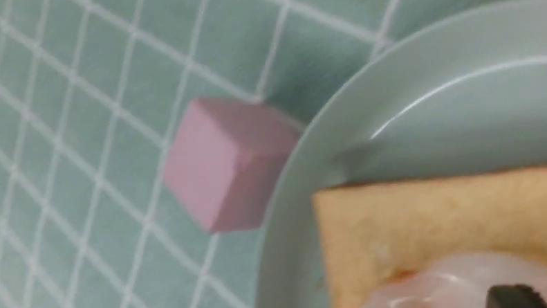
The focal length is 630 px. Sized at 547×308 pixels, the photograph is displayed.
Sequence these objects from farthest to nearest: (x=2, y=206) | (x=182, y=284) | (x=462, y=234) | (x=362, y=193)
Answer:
(x=2, y=206), (x=182, y=284), (x=362, y=193), (x=462, y=234)

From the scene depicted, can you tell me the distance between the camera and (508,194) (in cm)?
15.4

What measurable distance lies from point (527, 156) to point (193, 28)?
0.548ft

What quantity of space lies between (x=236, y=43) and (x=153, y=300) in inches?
5.25

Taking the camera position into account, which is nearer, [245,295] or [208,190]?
[208,190]

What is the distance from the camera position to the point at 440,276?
0.16 metres

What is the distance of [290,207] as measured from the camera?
0.706 feet

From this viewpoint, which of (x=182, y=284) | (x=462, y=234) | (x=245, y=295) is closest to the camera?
(x=462, y=234)

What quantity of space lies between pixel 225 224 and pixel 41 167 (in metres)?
0.21

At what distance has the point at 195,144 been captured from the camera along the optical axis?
8.81 inches

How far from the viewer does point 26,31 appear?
1.347 ft

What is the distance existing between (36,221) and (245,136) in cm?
23.6

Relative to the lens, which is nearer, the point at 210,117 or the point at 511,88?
the point at 511,88

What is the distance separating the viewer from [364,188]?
188 mm

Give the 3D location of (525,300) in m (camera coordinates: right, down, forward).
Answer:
(0.041, 0.024, 0.098)

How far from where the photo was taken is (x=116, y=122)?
334 millimetres

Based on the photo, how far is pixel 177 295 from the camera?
0.971 feet

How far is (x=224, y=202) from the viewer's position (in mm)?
218

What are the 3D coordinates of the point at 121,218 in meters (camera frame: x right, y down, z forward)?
(-0.079, 0.034, 0.331)

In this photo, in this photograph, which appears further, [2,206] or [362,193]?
[2,206]

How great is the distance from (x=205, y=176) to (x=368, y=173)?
58 millimetres

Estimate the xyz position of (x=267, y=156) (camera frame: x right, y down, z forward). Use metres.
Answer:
(-0.002, 0.001, 0.215)
